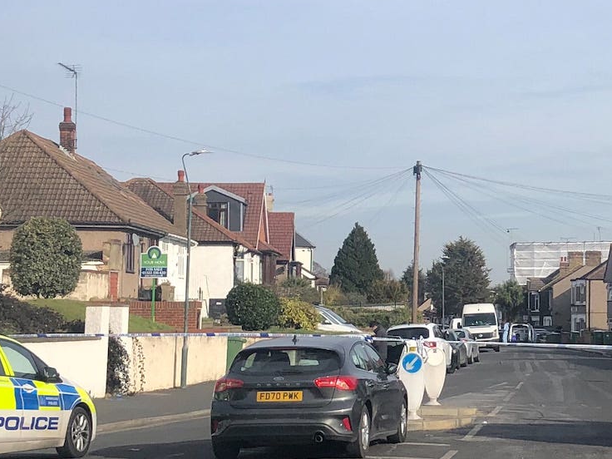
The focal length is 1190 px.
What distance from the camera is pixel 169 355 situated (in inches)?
1118

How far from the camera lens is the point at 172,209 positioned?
61.9m

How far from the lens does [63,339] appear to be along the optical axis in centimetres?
2300

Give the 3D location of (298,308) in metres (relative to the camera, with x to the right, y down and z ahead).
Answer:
(-0.26, 2.90, 44.05)

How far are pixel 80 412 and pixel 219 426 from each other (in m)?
2.15

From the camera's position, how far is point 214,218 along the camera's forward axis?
6735cm

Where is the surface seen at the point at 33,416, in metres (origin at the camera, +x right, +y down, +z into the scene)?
(-3.13, 2.15, 13.90)

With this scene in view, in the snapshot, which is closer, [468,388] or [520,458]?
[520,458]

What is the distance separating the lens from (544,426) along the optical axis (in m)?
18.6

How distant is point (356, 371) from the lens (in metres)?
14.0

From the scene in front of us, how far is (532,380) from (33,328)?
1505 cm

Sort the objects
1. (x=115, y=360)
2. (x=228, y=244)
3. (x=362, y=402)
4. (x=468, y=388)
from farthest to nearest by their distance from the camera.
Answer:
(x=228, y=244) > (x=468, y=388) > (x=115, y=360) > (x=362, y=402)

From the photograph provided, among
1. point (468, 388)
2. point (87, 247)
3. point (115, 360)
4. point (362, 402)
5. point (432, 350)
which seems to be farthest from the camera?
point (87, 247)

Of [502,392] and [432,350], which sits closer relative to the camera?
[432,350]

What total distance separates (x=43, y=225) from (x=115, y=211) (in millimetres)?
13028

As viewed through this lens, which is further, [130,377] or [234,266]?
[234,266]

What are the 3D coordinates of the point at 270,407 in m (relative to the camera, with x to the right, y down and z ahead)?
(-0.40, 2.02, 13.54)

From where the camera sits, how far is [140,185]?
6524 centimetres

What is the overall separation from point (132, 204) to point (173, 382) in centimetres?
2420

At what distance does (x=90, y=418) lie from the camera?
49.6 ft

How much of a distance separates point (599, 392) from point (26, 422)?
1790 centimetres

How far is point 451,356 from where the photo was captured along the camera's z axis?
135 feet

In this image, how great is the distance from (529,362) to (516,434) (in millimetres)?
33292
